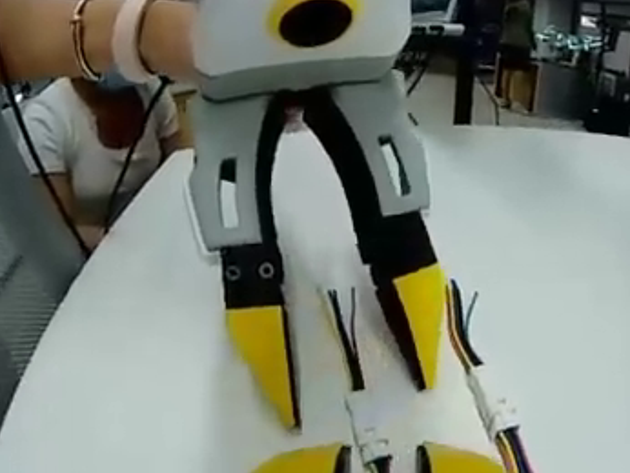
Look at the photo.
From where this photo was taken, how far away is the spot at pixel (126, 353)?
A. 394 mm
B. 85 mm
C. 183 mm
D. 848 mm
C.
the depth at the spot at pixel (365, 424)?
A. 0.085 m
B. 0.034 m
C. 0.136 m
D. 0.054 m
C.
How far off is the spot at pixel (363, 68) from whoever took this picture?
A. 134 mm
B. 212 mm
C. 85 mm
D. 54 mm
A.
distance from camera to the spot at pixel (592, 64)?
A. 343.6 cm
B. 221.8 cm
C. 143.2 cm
A.
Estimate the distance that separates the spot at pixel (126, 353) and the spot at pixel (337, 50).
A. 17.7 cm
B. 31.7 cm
A.
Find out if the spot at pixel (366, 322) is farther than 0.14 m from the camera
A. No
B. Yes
B.
